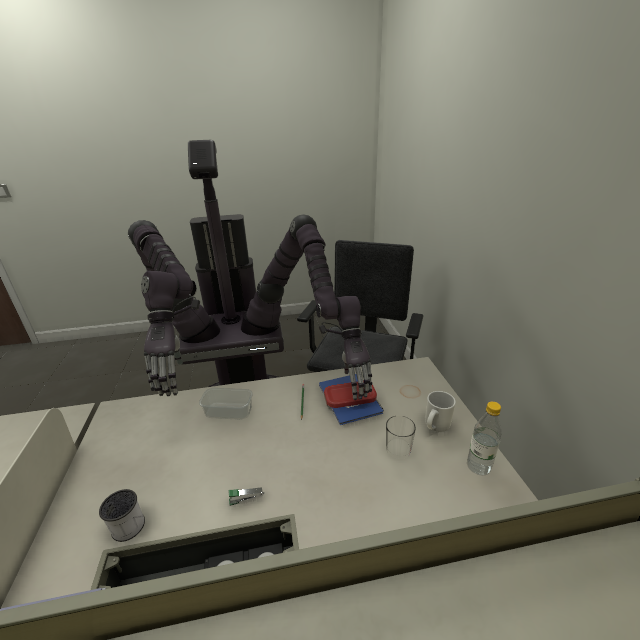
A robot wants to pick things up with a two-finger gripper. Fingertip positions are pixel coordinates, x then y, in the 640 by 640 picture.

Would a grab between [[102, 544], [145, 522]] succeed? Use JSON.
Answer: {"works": false, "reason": "misses"}

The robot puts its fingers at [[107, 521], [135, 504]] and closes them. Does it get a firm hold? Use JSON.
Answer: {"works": false, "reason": "too_narrow"}

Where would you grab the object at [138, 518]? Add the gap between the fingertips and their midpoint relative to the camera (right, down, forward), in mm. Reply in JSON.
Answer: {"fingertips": [[100, 525], [141, 500]], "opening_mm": 90, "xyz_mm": [-459, 446, 869]}

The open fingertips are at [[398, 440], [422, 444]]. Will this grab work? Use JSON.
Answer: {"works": false, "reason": "slips"}

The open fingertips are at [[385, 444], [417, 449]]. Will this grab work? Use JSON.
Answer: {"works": false, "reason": "slips"}

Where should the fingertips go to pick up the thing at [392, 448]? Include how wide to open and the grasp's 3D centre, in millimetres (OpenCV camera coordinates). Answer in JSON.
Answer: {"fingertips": [[383, 440], [415, 445]], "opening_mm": 86, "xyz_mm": [215, 333, 1017]}

